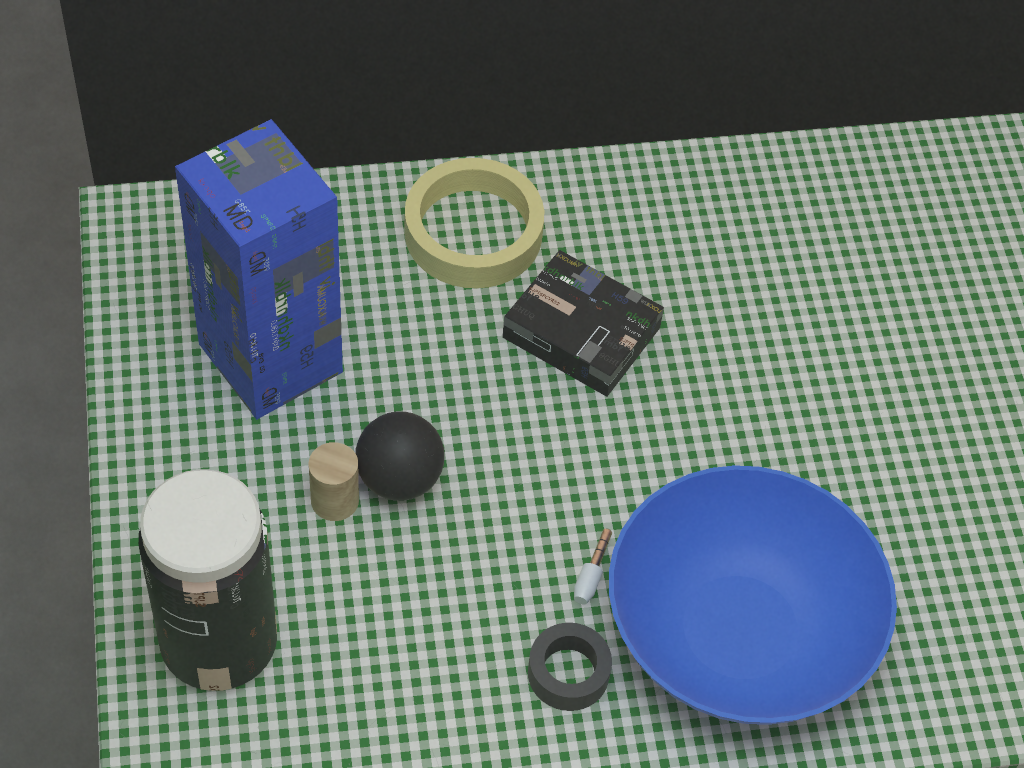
<question>Range to the box near column 263, row 266? Give it in feet.</question>
<answer>Roughly 4.0 ft.</answer>
<question>depth of the spot at pixel column 405, row 297
Give it in feet.</question>
<answer>Roughly 4.6 ft.</answer>
<question>From where the camera stands, is the spot at pixel column 673, row 535 or the spot at pixel column 467, row 142 closer?</question>
<answer>The spot at pixel column 673, row 535.</answer>
<question>In this picture, how far from the camera is the plug near column 591, row 571? Give it in feet.</question>
<answer>Roughly 4.1 ft.</answer>
<question>How far is the spot at pixel column 405, row 297 located from the box near column 263, row 266? Give it in feet.</question>
<answer>Roughly 0.7 ft.</answer>
<question>Camera distance of the spot at pixel column 973, row 717? Give it in feet.</question>
<answer>Roughly 4.1 ft.</answer>
<question>Say whether the spot at pixel column 835, row 634 is located less than 2 ft from the camera that shot this. Return a boolean.</question>
<answer>False</answer>
